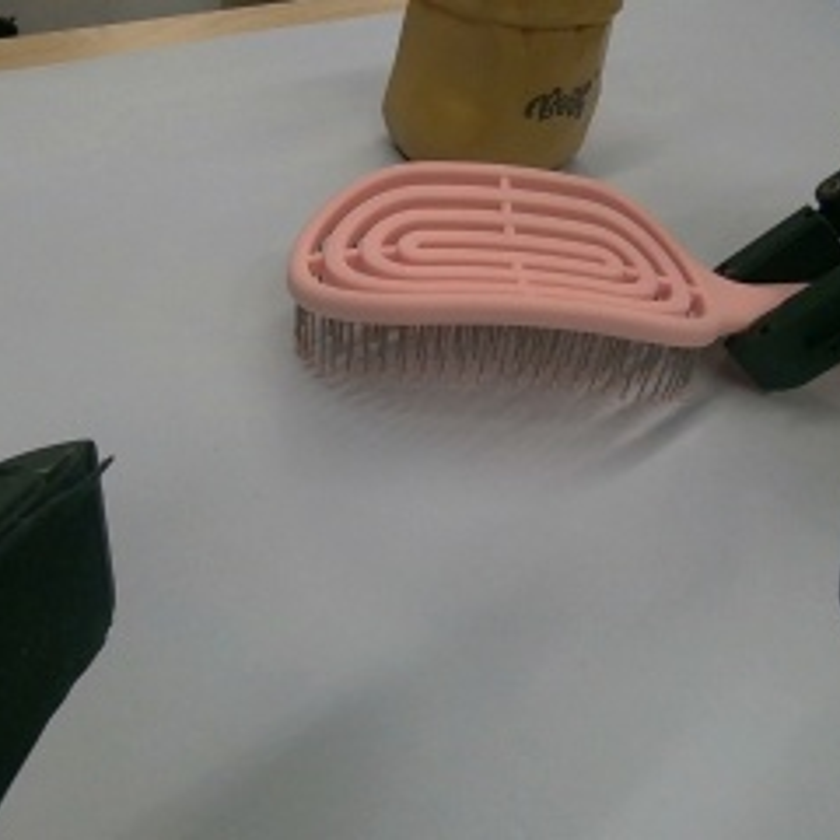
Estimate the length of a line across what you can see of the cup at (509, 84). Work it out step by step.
Actual size ≈ 7.9 cm
Endpoints: (390, 84), (600, 84)
Size in pixels = 600 - 390 = 210 px
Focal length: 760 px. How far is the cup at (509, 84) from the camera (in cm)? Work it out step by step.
Depth = focal length * actual size / size in pixels = 760 * 7.9 / 210 = 28.6 cm
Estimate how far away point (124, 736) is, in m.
0.14
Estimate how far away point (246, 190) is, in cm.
27.8
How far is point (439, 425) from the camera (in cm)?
20.2
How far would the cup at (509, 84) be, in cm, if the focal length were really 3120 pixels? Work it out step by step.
Depth = focal length * actual size / size in pixels = 3120 * 7.9 / 210 = 117.4 cm
